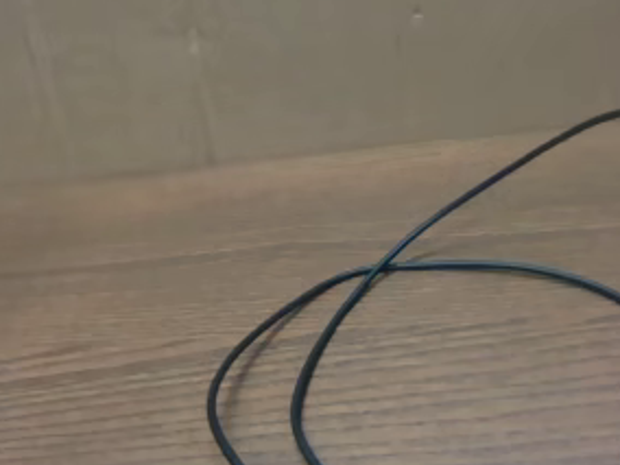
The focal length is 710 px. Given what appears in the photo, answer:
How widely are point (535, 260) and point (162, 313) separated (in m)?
0.24

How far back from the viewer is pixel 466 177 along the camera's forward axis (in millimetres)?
551

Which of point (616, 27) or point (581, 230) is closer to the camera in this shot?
point (581, 230)

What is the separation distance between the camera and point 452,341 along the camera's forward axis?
0.39m

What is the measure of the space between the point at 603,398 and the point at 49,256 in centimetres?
40.3

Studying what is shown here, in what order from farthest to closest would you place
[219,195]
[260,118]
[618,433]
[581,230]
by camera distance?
[260,118] → [219,195] → [581,230] → [618,433]

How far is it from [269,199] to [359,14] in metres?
0.17

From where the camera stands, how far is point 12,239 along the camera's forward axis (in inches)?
23.07

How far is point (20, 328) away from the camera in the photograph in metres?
0.47

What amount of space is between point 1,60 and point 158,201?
20.1cm

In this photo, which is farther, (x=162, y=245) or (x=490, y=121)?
(x=490, y=121)

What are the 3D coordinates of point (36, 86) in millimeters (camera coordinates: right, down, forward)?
(-252, -135, 637)

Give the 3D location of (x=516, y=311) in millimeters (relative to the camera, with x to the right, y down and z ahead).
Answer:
(115, 43, 404)

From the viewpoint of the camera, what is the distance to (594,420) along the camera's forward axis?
0.33m

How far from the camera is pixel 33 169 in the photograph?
678 millimetres

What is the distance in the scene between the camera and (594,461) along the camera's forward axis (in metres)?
0.31

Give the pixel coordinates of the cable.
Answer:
(311,367)

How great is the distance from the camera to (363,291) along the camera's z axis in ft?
1.44
